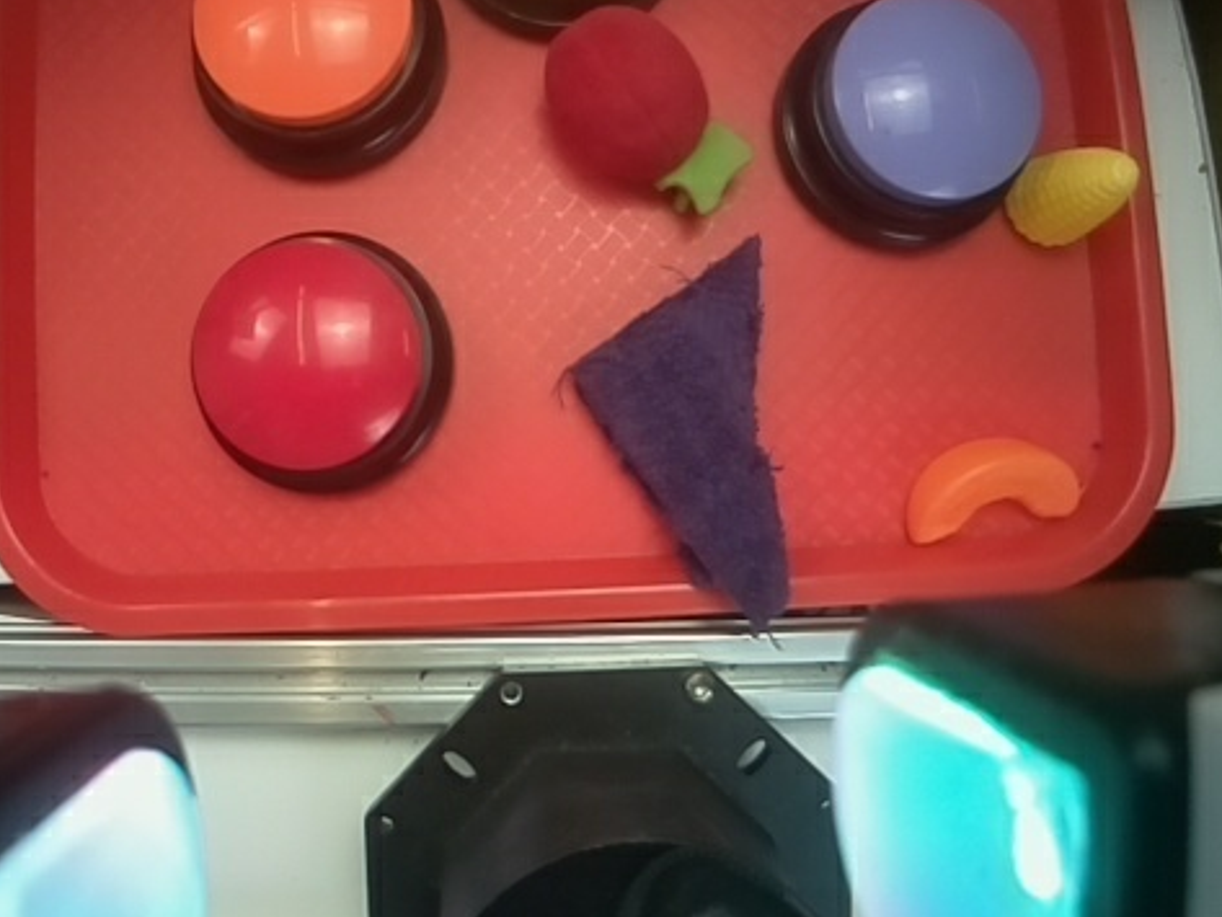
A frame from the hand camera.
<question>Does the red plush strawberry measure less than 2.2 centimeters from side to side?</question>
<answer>No.</answer>
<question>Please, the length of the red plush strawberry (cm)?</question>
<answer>Roughly 7.2 centimeters.</answer>
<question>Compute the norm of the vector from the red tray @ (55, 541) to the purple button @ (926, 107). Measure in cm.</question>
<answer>Roughly 32.0 centimeters.</answer>
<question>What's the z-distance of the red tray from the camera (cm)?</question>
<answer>Roughly 28.6 centimeters.</answer>
